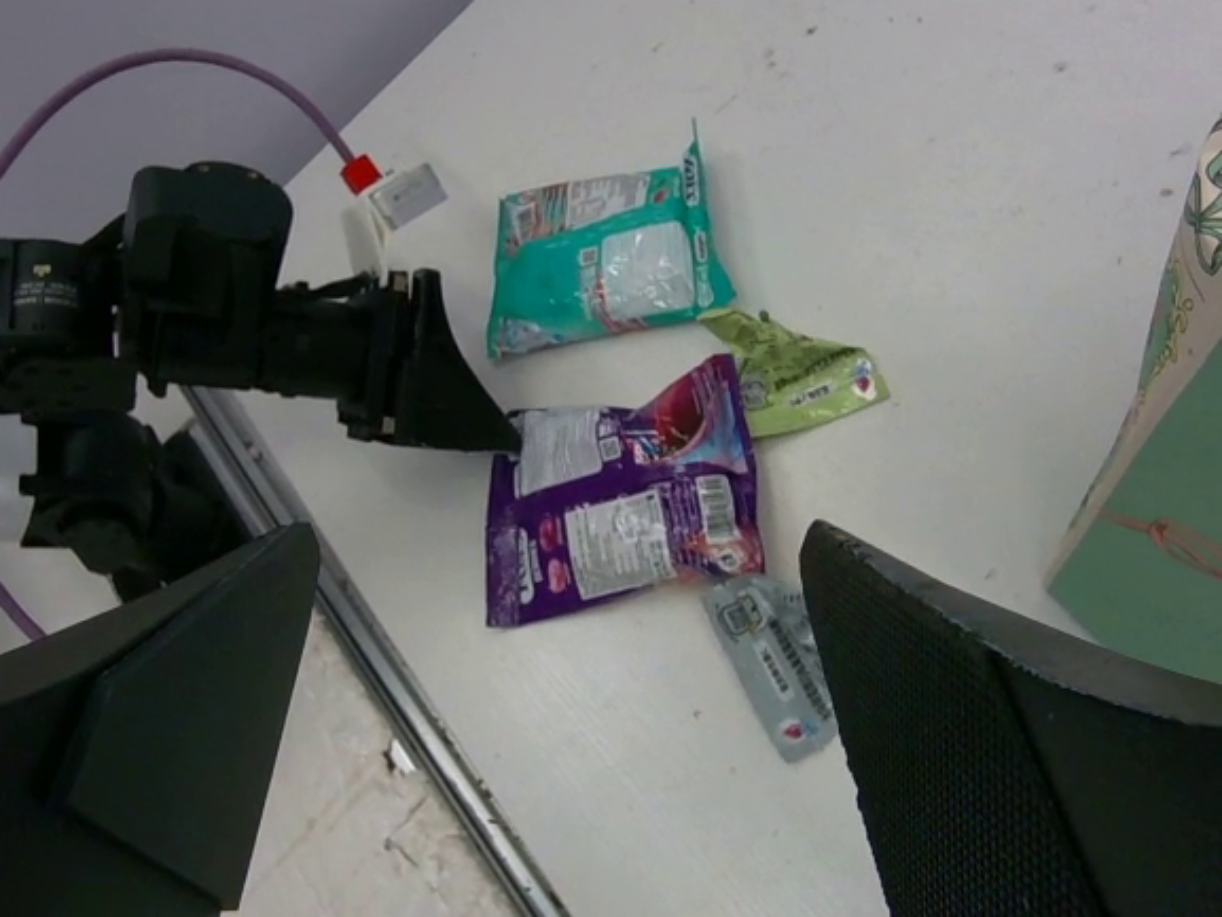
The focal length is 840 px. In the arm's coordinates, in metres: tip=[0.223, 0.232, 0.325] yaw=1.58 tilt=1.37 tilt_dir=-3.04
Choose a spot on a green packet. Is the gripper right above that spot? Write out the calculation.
Green packet: pixel (805, 382)
Spot straight below the gripper: (810, 725)
Error right in the image ~ 0.022 m
Error up in the image ~ 0.184 m
Image right, in the arm's axes = (cos(yaw), sin(yaw)) = (cos(1.58), sin(1.58)) = (-0.009, 1.000)
Image up, in the arm's axes = (-sin(yaw), cos(yaw)) = (-1.000, -0.009)
Move = error right * image right + error up * image up = 0.022 * (-0.009, 1.000) + 0.184 * (-1.000, -0.009) = (-0.184, 0.020) m
Goal = tip + move = (0.223, 0.232) + (-0.184, 0.020) = (0.039, 0.252) m
Distance to move = sqrt((-0.184)**2 + 0.020**2) = 0.185 m
Lined up (within 0.02 m)? 0.185 >= 0.02, so no
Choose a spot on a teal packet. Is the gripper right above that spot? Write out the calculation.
Teal packet: pixel (608, 255)
Spot straight below the gripper: (810, 725)
Error right in the image ~ -0.083 m
Error up in the image ~ 0.286 m
Image right, in the arm's axes = (cos(yaw), sin(yaw)) = (cos(1.58), sin(1.58)) = (-0.009, 1.000)
Image up, in the arm's axes = (-sin(yaw), cos(yaw)) = (-1.000, -0.009)
Move = error right * image right + error up * image up = -0.083 * (-0.009, 1.000) + 0.286 * (-1.000, -0.009) = (-0.285, -0.086) m
Goal = tip + move = (0.223, 0.232) + (-0.285, -0.086) = (-0.062, 0.146) m
Distance to move = sqrt((-0.285)**2 + (-0.086)**2) = 0.298 m
Lined up (within 0.02 m)? 0.298 >= 0.02, so no
